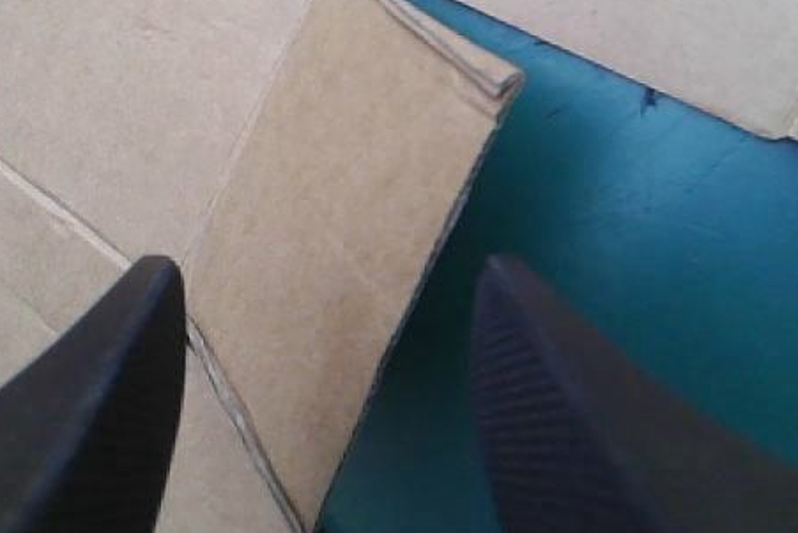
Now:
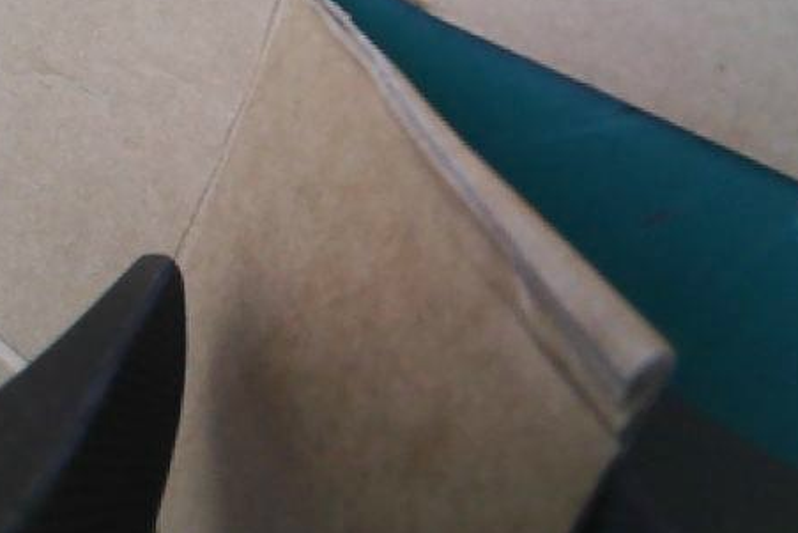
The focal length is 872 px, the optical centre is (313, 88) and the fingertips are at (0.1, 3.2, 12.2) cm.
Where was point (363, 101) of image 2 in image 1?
[372, 14]
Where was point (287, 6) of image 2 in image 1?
out of view
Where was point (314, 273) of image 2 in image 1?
[332, 123]
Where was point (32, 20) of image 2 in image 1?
out of view
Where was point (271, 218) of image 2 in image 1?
[303, 104]
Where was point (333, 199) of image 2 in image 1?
[348, 76]
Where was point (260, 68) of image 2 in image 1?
[302, 19]
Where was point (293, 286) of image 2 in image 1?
[318, 136]
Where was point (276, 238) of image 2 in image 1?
[307, 114]
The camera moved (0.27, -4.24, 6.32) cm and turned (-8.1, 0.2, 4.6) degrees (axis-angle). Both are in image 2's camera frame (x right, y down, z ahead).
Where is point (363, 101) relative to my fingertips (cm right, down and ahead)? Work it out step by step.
In image 1: (372, 14)
Lens distortion: small
With the camera's turn undone = (372, 14) rotated by (8.1, -0.2, -4.6) degrees = (359, -117)
Parallax in y = -117 - 101 = -218 px
Pixels from centre = -117 - 88 = -205 px
Depth = (focal length · move down - pixels from centre · move ahead) / parallax = (872 · (-4.24) - (-205) · 6.32) / (-218) = (-3697.28 - (-1295.6)) / (-218) = -2401.68 / (-218) = 11.0 cm
Right of the camera = (x - centre x) · depth / focal length = (363 - 313) · 11.0 / 872 = 0.6 cm
Down from the camera = (y - centre y) · depth / focal length = (101 - 88) · 11.0 / 872 = 0.2 cm
From the fingertips = (right, down, depth) - fingertips = (0.6, 0.2, 11.0) - (0.1, 3.2, 12.2) = (0.5, -3.0, -1.2) cm
Between the fingers? no
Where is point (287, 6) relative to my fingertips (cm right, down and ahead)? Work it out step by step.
In image 1: out of view, so can't triangulate
Depth ≈ 14.0 cm
Right of the camera = (x - centre x) · depth / focal length = (287 - 313) · 14.0 / 872 = -0.4 cm
Down from the camera = (y - centre y) · depth / focal length = (6 - 88) · 14.0 / 872 = -1.3 cm
From the fingertips = (right, down, depth) - fingertips = (-0.4, -1.3, 14.0) - (0.1, 3.2, 12.2) = (-0.5, -4.5, 1.8) cm
Between the fingers? no
